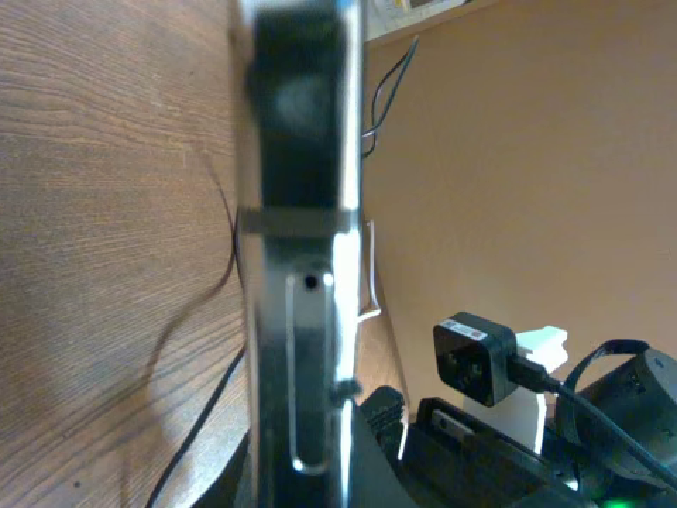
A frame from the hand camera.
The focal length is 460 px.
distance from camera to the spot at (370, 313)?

32.4 inches

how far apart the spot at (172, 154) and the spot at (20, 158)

5.2 inches

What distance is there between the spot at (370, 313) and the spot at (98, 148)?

24.4 inches

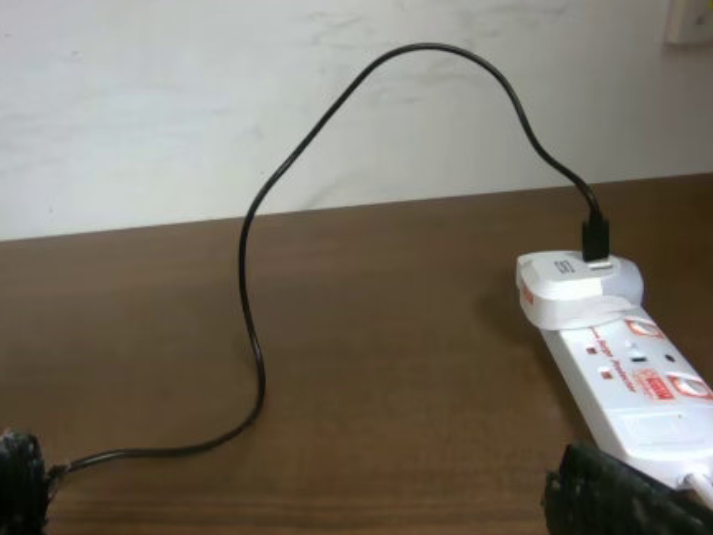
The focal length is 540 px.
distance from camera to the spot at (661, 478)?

10.7 inches

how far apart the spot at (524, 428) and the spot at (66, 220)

22.3 inches

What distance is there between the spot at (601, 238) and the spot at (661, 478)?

5.9 inches

